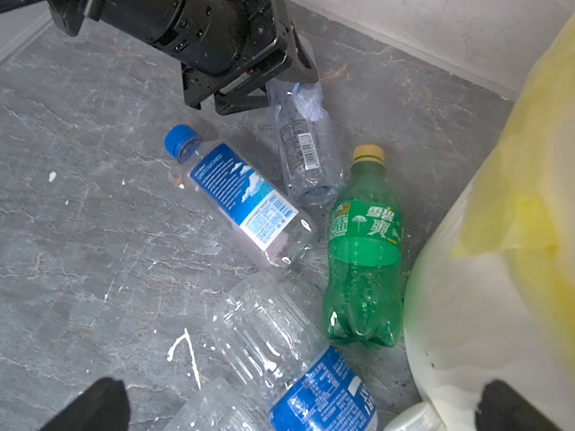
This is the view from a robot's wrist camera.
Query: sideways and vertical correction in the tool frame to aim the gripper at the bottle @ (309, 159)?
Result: Right 0.8 cm, down 3.5 cm
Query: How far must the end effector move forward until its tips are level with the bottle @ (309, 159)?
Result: About 23.0 cm
